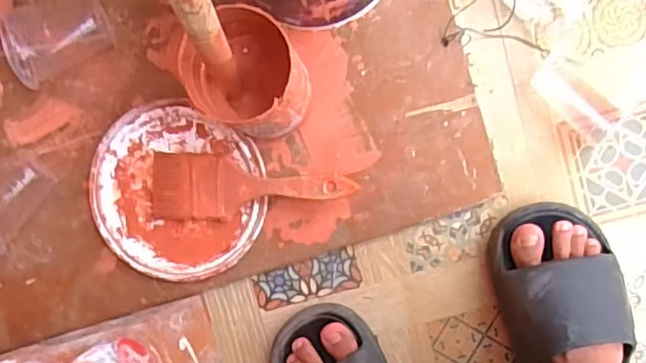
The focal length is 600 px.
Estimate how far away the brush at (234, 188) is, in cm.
59.0
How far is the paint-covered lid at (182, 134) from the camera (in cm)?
60.5
